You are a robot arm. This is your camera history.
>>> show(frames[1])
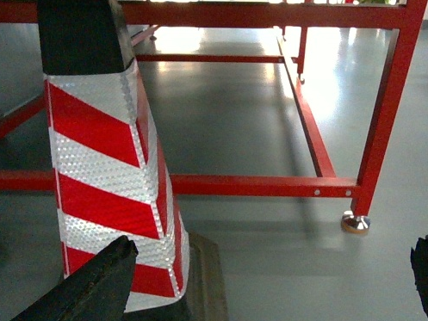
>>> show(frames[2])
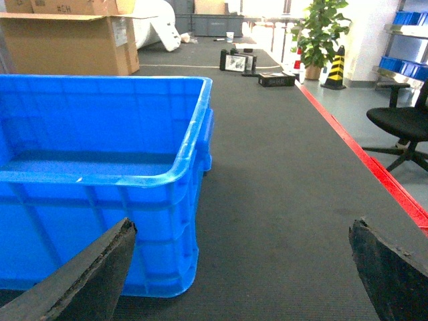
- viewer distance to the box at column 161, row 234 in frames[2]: 9.9 inches
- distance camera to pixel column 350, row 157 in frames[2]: 23.6 inches
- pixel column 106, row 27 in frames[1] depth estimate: 17.6 inches
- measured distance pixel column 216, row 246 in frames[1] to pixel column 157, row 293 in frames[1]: 9.8 inches
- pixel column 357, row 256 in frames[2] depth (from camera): 3.8 inches
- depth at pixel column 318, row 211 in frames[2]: 17.2 inches
